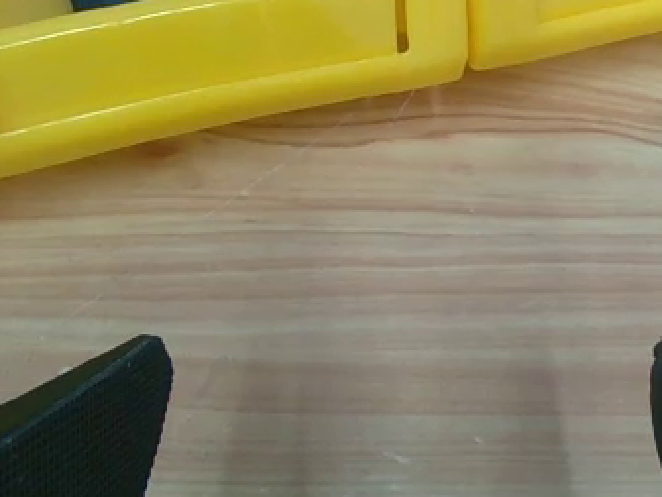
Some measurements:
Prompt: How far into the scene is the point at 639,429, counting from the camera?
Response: It's about 19.4cm away.

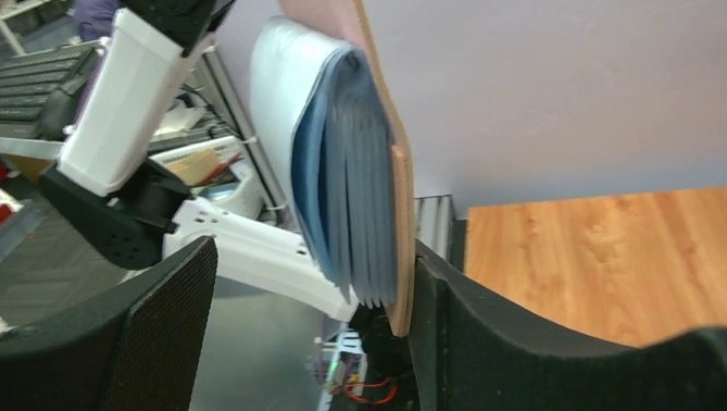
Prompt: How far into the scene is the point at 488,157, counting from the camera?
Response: It's about 71.3cm away.

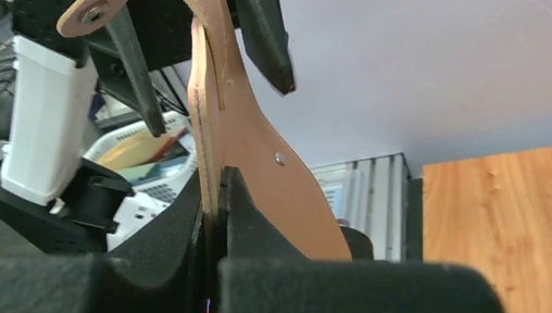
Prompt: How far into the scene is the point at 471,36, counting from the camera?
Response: It's about 60.6cm away.

